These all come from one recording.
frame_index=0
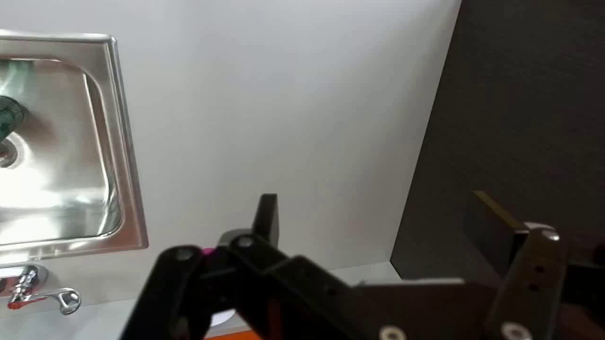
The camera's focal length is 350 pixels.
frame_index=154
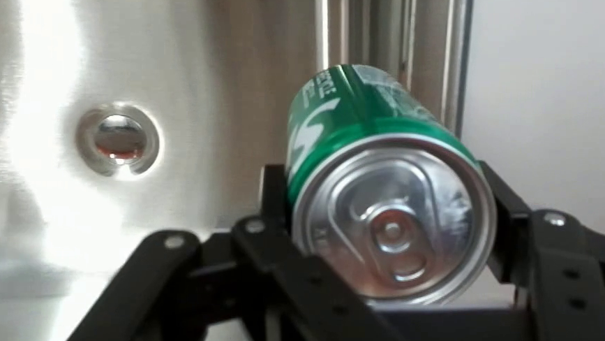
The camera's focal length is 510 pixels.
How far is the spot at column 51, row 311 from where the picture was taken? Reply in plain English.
Somewhere near 43.7 cm.

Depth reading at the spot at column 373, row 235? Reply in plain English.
13.7 cm, roughly.

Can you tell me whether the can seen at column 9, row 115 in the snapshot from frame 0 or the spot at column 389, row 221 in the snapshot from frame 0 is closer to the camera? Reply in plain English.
Pretty sure it's the can seen at column 9, row 115 in the snapshot from frame 0.

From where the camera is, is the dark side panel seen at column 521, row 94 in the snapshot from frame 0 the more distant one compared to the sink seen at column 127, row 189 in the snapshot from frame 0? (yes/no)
No

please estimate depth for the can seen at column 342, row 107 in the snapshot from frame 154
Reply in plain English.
About 15.6 cm from the camera.

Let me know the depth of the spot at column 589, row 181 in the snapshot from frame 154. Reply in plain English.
About 32.0 cm.

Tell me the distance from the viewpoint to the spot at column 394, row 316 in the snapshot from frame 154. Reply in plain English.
Estimated at 9.7 cm.

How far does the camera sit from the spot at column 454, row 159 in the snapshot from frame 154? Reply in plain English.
Maybe 13.2 cm.

